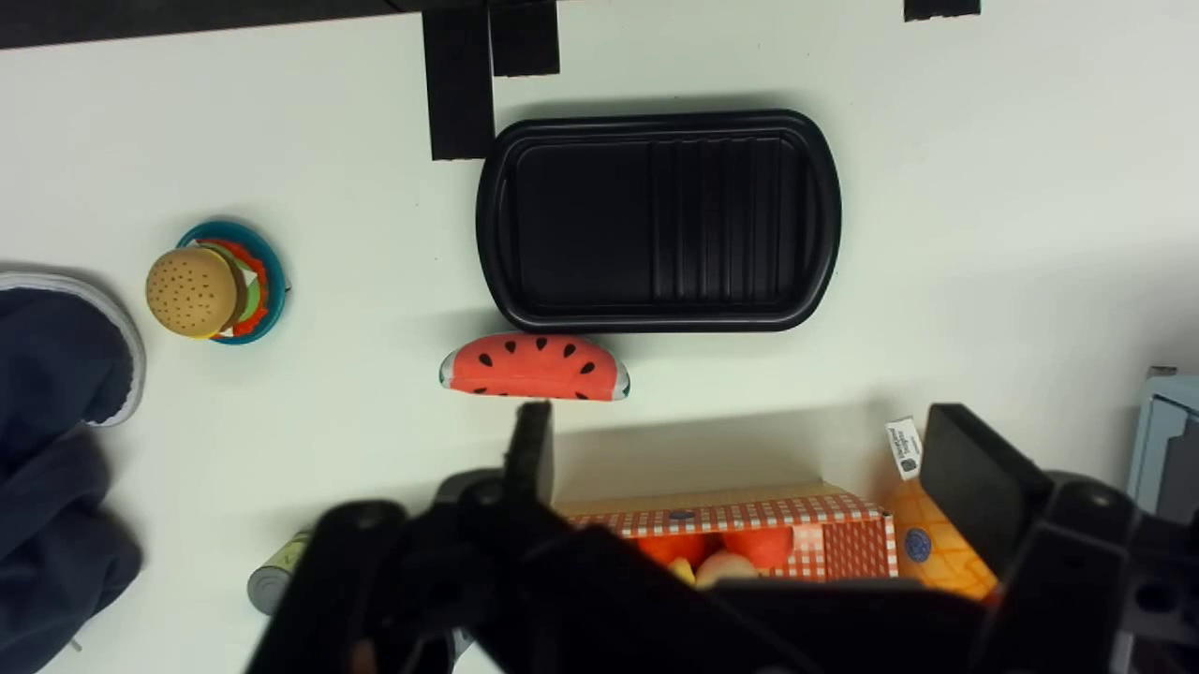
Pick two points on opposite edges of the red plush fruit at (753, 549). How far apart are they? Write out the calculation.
Real size ≈ 4.7 cm
Edge pixels: (730, 551), (792, 546)
Size in the image = √((792 - 730)² + (551 - 546)²) = 62 px
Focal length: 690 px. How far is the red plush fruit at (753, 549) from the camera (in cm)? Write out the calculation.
Depth = focal length · real size / size in the image = 690 · 4.7 / 62 = 52.3 cm
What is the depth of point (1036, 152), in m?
0.486
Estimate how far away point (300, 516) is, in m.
0.597
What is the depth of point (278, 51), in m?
0.525
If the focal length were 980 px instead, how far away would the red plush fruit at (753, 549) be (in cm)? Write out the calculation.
Depth = focal length · real size / size in the image = 980 · 4.7 / 62 = 74.3 cm
